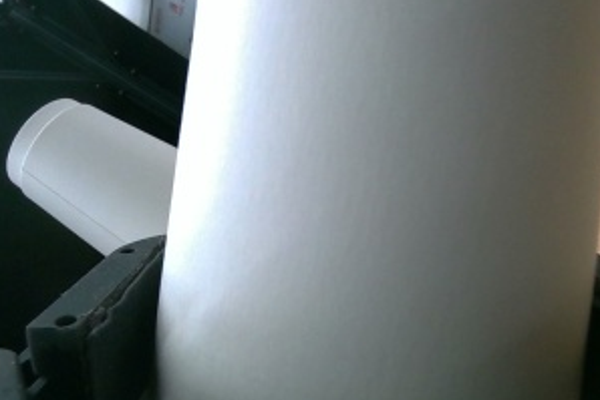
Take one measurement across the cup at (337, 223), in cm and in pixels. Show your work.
Physical span ≈ 6.7 cm
Edges: (172, 204), (595, 254)
Apparent span = √((595 − 172)² + (254 − 204)²) = 426 px
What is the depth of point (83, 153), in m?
0.23
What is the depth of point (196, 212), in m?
0.07
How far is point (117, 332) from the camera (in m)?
0.07
